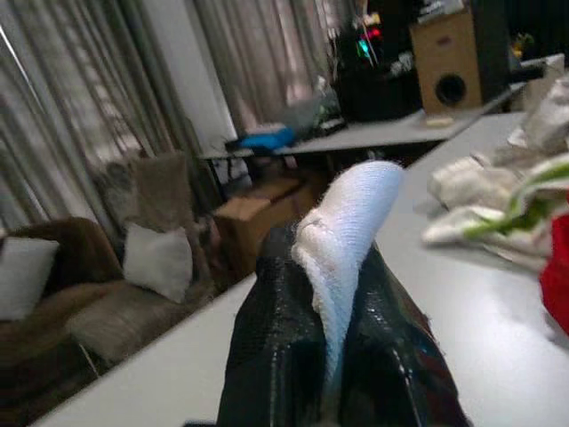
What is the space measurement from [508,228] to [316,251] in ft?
1.699

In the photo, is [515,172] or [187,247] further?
[187,247]

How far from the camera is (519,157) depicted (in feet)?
2.036

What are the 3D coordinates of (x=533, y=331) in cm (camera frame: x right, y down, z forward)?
(25.6, 12.3, 36.9)

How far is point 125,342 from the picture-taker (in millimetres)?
1066

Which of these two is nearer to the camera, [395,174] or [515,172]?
[395,174]

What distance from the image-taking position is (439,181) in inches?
25.01

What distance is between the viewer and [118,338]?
108.0 cm

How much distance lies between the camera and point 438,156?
907 millimetres

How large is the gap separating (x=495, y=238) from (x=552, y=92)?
27.7cm

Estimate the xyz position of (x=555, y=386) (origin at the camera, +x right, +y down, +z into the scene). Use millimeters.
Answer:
(235, 152, 313)

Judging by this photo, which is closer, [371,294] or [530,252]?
[371,294]

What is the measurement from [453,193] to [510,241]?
151 millimetres

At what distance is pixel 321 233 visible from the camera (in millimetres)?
63

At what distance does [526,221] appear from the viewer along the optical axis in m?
0.472

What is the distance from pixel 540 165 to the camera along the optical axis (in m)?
0.467

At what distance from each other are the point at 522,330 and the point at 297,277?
1.354ft

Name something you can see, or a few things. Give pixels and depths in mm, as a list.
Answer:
- white cloth (343, 213): 66 mm
